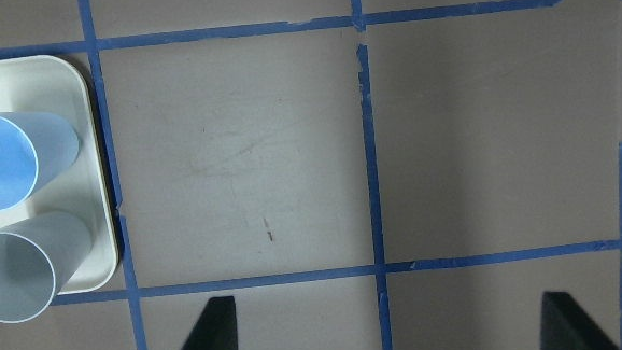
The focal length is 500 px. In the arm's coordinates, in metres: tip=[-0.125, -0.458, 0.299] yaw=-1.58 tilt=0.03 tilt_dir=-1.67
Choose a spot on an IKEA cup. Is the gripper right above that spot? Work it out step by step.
IKEA cup: at (44, 248)
Spot straight below the gripper: (352, 149)
Offset right in the picture: about -0.246 m
Offset up in the picture: about -0.061 m
Picture right, in the arm's axes = (cos(yaw), sin(yaw)) = (cos(-1.58), sin(-1.58)) = (-0.009, -1.000)
Picture up, in the arm's axes = (-sin(yaw), cos(yaw)) = (1.000, -0.009)
Move = offset right * picture right + offset up * picture up = -0.246 * (-0.009, -1.000) + (-0.061) * (1.000, -0.009) = (-0.059, 0.247) m
Target = tip + move = (-0.125, -0.458) + (-0.059, 0.247) = (-0.184, -0.211) m
Distance to move = sqrt((-0.059)^2 + 0.247^2) = 0.254 m
Lined up (within 0.02 m)? 0.254 >= 0.02, so no
